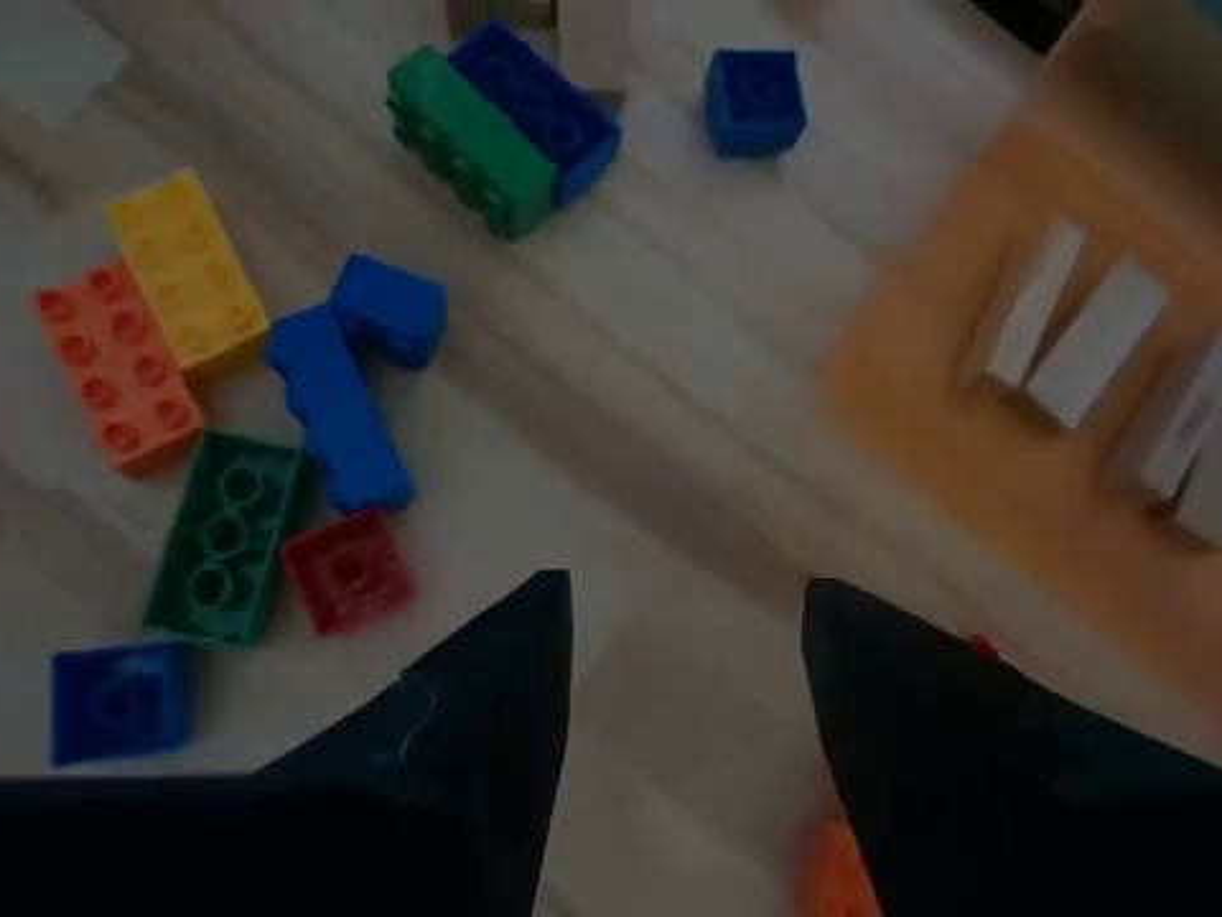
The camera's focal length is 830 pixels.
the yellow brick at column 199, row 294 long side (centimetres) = 7
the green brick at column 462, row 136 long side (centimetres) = 7
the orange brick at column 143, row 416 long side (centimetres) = 6
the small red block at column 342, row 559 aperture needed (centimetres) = 3
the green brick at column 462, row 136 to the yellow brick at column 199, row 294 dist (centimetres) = 10
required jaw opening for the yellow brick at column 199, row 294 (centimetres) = 3
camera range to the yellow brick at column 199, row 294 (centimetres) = 27
